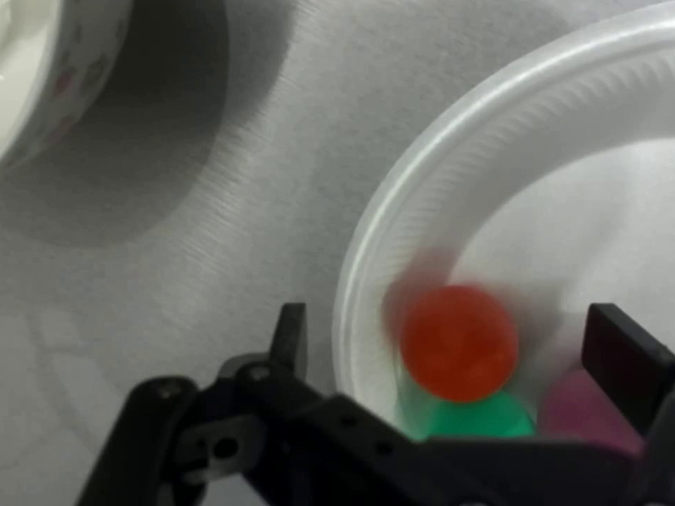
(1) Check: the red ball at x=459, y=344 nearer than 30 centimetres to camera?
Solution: Yes
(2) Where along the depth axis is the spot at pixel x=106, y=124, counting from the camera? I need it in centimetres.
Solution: Seen from the camera, the spot at pixel x=106, y=124 lies at a depth of 22.2 centimetres.
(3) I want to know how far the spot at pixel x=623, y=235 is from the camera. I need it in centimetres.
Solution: The z-distance from the camera to the spot at pixel x=623, y=235 is 17.0 centimetres.
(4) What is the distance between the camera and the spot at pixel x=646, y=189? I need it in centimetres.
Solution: The spot at pixel x=646, y=189 is at a depth of 16.4 centimetres.
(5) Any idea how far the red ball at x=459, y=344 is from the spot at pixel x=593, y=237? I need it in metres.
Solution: The red ball at x=459, y=344 and the spot at pixel x=593, y=237 sit about 0.059 metres from each other.
